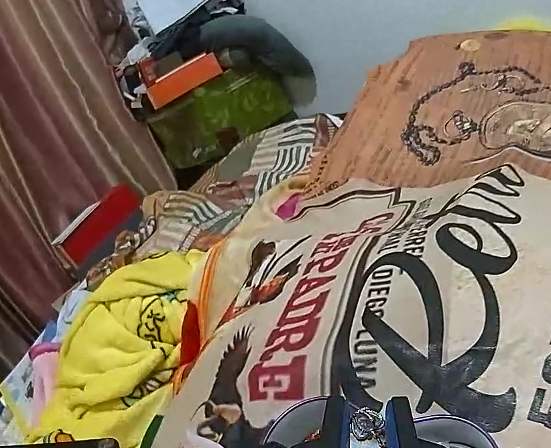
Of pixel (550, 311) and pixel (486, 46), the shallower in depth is pixel (550, 311).
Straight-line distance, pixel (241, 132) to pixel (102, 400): 1305 mm.
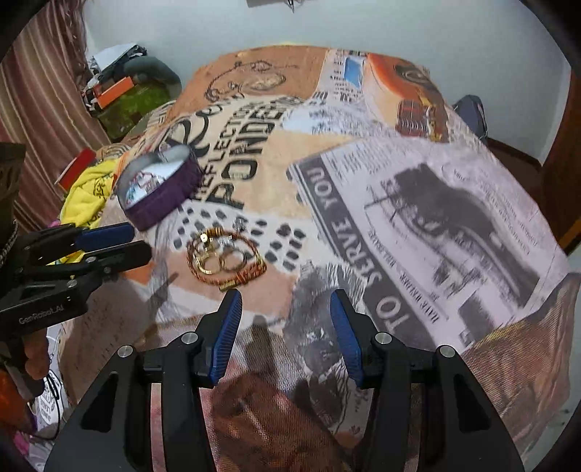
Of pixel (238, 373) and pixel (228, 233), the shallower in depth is pixel (238, 373).
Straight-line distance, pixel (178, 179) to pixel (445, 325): 245 mm.
